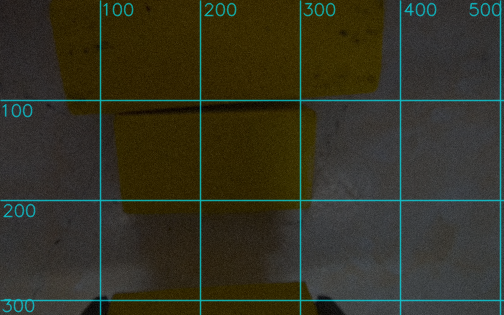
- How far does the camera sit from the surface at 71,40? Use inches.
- 2.9 inches
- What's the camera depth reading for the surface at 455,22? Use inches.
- 4.1 inches
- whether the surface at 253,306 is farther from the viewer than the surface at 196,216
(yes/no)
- No
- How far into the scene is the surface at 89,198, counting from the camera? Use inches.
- 4.1 inches
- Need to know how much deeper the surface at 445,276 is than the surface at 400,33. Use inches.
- 1.3 inches
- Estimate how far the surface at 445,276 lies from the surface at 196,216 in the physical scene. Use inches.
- 4.0 inches
